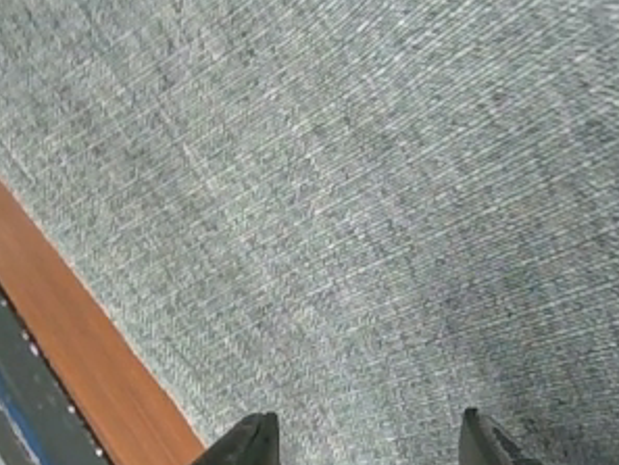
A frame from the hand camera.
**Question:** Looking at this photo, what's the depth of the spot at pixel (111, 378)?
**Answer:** About 31.6 cm from the camera.

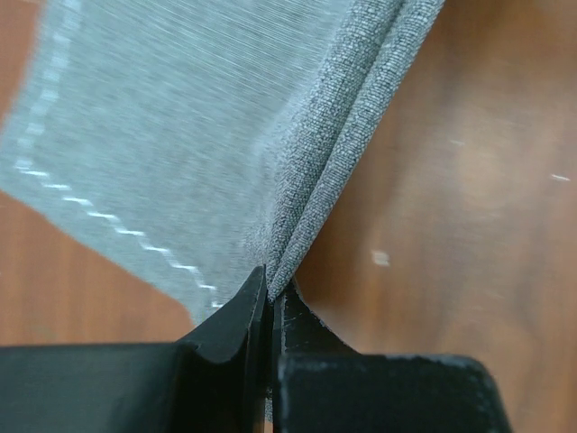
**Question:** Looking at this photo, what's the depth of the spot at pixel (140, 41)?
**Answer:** About 18.8 cm from the camera.

